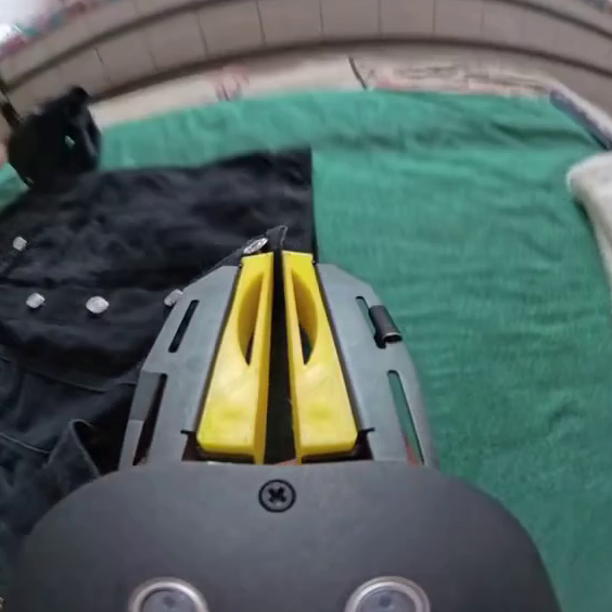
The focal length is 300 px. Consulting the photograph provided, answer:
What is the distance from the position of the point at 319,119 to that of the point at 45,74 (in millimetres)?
2861

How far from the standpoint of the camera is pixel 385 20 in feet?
5.21

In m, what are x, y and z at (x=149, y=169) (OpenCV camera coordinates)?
(-0.442, -0.376, 0.730)

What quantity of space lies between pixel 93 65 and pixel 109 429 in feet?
9.46

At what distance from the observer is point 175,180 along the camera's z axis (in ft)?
2.30

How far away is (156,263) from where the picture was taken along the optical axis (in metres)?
0.57

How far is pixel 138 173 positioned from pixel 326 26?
2.00m

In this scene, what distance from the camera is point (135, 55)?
5.421ft

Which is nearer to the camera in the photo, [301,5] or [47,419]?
[47,419]

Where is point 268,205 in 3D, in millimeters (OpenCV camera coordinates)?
(-76, -206, 599)

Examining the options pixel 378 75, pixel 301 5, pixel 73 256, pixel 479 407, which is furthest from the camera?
pixel 301 5

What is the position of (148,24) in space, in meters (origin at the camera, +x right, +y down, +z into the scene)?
(-1.173, -2.082, 1.454)

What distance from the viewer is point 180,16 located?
146.1cm

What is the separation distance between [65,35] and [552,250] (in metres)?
3.29

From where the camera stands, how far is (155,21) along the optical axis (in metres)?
1.45

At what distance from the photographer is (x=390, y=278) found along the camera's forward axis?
52.8 cm

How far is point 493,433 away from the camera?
1.290 feet

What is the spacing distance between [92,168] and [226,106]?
50.8cm

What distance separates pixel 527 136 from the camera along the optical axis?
69.9 cm

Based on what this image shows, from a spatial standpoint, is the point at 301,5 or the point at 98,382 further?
the point at 301,5

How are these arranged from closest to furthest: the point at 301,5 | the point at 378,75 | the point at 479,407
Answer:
the point at 479,407 < the point at 378,75 < the point at 301,5

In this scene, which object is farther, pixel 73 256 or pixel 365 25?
pixel 365 25

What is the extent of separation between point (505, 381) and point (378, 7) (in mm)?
2507
